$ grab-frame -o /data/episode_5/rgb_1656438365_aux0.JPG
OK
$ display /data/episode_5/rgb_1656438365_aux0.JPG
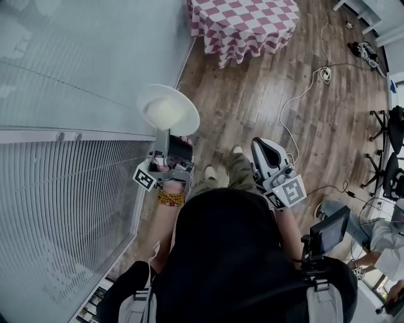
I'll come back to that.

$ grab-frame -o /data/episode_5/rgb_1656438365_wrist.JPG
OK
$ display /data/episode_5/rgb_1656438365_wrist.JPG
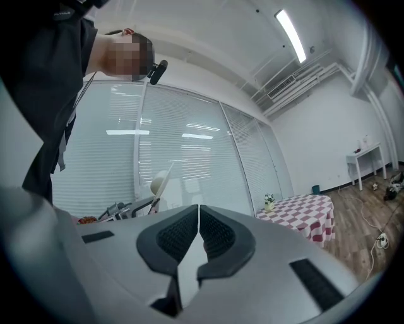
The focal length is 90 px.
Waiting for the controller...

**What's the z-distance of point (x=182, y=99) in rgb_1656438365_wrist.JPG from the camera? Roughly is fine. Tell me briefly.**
About 1.0 m.

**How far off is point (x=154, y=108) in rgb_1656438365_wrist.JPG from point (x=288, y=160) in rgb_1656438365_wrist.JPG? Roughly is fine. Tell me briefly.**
My estimate is 3.3 m.

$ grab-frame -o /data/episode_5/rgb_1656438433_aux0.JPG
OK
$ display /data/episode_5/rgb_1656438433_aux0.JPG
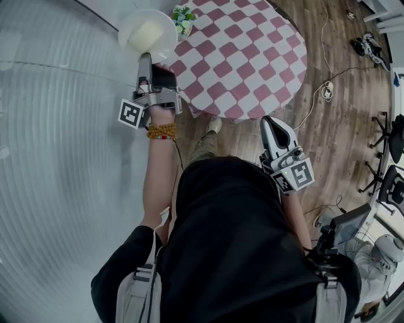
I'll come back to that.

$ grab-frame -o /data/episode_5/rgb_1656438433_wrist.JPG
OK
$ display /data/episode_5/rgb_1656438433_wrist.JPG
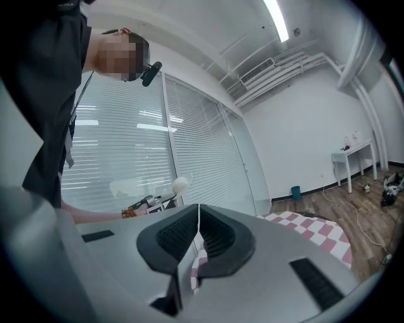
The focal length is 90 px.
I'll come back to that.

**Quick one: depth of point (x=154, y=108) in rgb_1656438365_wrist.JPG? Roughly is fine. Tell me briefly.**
Depth: 0.8 m.

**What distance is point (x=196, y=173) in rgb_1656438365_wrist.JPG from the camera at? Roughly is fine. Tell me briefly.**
Its depth is about 0.8 m.

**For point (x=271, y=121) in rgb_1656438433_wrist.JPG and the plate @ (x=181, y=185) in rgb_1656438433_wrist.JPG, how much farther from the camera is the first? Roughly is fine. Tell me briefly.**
About 1.6 m.

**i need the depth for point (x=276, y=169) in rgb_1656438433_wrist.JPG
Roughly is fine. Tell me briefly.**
The depth is 1.9 m.

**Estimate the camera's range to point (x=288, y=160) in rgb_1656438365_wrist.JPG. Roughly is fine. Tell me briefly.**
Close to 2.2 m.

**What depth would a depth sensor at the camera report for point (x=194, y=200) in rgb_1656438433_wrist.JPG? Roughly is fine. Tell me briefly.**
Its depth is about 0.6 m.

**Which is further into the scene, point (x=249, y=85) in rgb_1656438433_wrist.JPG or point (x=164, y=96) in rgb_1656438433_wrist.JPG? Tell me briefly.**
Point (x=249, y=85) in rgb_1656438433_wrist.JPG, I'd say.

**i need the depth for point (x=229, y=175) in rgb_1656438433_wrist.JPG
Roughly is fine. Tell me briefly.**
Depth: 1.0 m.

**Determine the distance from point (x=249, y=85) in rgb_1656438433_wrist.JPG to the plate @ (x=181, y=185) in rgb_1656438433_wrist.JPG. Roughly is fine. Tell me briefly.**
That's roughly 2.6 m.

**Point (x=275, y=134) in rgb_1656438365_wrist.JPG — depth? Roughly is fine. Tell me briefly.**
It's 2.5 m away.

